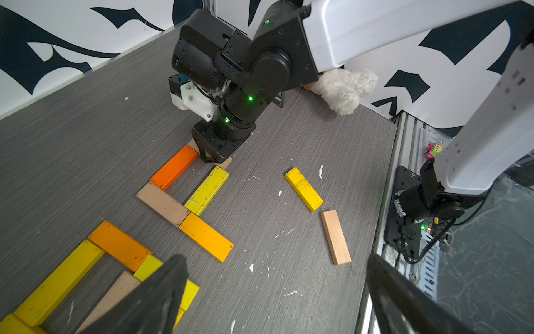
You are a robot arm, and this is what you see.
How far is the orange block seen at (108, 237) from the end of the gripper fingers in centimeters? Answer: 31.3 centimeters
If we only count the gripper's forward direction, how far is the yellow plank seen at (306, 193) from the fingertips in centimeters? Answer: 25.2 centimeters
The yellow plank seen at (306, 193) sits on which side of the fingers, left or right? Answer: right
